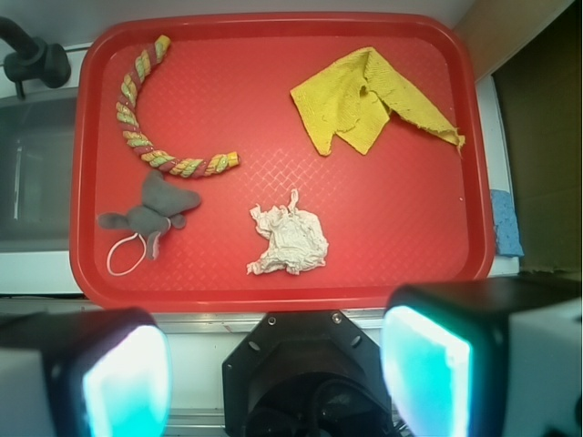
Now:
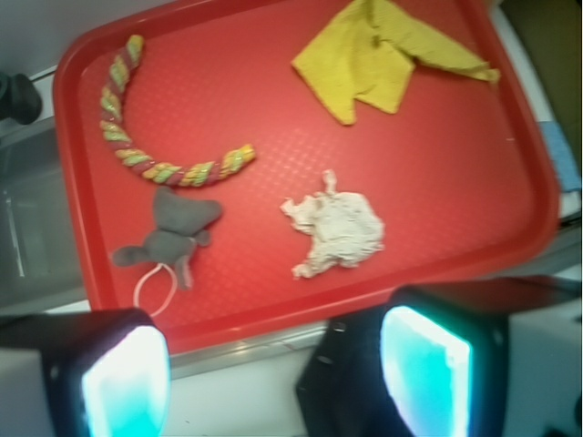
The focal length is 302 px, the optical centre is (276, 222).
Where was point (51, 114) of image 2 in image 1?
[76, 85]
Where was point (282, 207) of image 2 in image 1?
[251, 211]
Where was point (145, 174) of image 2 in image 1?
[143, 156]
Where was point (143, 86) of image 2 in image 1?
[160, 81]
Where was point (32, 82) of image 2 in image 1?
[66, 52]
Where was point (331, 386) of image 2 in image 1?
[253, 369]
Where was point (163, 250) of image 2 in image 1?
[141, 223]
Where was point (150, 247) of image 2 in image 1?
[132, 218]
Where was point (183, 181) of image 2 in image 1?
[173, 170]
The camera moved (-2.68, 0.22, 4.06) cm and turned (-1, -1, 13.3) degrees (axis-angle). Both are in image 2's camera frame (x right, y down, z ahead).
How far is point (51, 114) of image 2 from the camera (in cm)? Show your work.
Match in image 1: (76, 85)
Lens distortion: too large to triangulate
Estimated depth ≈ 27.0 cm
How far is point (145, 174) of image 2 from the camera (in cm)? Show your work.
Match in image 1: (143, 156)
Lens distortion: small
With the camera's turn undone = (143, 156) rotated by (1, 1, -13.3) degrees = (137, 183)
Disparity in y = 183 - 174 = 9 px, too small to triangulate
Estimated depth ≈ 24.4 cm
